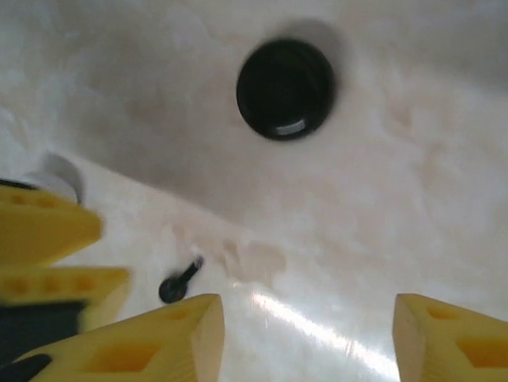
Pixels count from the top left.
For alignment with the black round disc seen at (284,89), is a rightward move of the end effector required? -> nope
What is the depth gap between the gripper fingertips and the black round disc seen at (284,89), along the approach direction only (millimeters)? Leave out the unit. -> 108
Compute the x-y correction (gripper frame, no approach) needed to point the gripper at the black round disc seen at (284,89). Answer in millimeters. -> 10 to the left, 24 up
